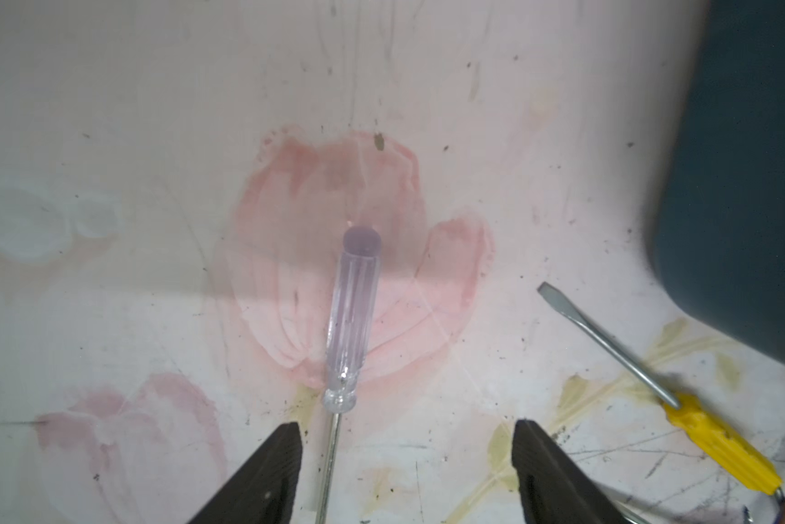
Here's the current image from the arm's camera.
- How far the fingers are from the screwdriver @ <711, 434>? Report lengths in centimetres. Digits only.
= 16.1
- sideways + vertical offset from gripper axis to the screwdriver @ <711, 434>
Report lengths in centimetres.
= right 14.9; down 4.8
